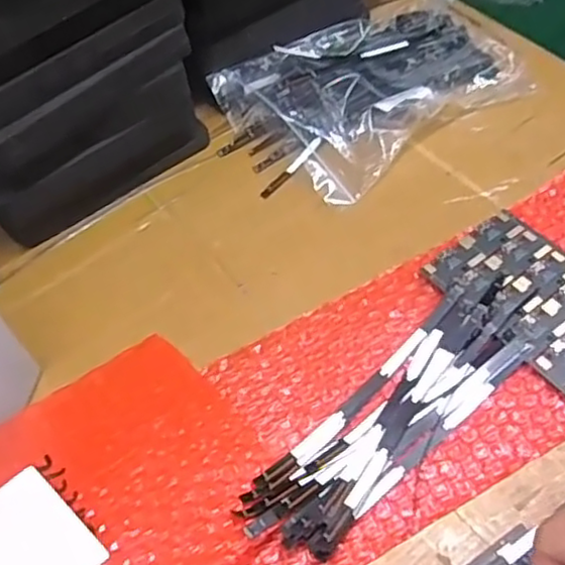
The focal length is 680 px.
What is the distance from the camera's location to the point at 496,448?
0.365 meters

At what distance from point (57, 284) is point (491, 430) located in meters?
0.286

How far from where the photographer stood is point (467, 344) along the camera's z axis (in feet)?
1.298

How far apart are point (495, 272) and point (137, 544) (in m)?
0.260

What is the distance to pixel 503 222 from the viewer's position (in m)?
0.453

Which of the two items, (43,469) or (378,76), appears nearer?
(43,469)

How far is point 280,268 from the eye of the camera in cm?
44.5

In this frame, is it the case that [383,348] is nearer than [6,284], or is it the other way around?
[383,348]

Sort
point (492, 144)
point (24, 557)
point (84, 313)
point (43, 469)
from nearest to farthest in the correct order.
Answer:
point (24, 557)
point (43, 469)
point (84, 313)
point (492, 144)

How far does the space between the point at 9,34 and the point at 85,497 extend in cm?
25.0

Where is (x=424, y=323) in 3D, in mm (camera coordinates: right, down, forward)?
(86, 25, 409)

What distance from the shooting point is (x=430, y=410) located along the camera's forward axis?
1.238 feet

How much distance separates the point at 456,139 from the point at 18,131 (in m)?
0.310

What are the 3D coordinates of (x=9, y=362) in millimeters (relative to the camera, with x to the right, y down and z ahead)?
(-152, 45, 374)

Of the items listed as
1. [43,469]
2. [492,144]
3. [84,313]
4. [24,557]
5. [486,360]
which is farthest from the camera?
[492,144]

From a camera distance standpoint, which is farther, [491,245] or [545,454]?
[491,245]

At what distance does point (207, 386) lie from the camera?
0.392 m

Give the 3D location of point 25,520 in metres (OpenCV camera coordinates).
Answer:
(-0.126, 0.117, 0.328)

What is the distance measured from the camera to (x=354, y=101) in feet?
1.660

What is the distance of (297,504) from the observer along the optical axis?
13.55 inches

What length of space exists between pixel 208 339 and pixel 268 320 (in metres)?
0.040

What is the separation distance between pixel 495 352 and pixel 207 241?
0.202 meters

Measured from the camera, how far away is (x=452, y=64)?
52.4 centimetres
